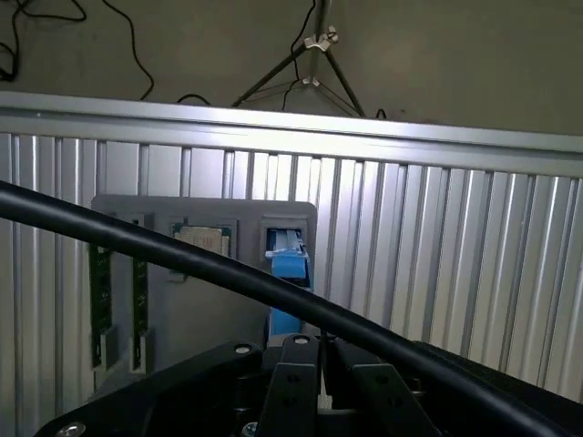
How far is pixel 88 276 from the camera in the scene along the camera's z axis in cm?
34.0

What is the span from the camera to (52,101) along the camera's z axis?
0.320m

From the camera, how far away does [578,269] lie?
1.115 ft

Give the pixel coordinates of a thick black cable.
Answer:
(182, 257)

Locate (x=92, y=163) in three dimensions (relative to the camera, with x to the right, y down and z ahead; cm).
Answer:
(-18.3, -5.4, 32.7)

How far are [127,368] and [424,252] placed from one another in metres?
0.301

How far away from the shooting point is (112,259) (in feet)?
1.086

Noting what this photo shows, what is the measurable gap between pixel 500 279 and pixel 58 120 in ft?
1.438

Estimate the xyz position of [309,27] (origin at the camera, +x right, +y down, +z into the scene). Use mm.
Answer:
(58, -620, 1133)

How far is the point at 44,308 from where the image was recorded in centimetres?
34.3

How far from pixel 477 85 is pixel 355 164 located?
42.32 inches

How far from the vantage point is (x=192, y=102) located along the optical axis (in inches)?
45.08

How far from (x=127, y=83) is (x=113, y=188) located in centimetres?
97.8

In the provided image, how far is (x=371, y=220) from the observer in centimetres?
33.4

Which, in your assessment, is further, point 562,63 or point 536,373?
point 562,63

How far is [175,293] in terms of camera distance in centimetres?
33.6

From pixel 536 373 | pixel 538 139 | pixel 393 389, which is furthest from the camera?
pixel 536 373

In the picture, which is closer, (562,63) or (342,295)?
(342,295)
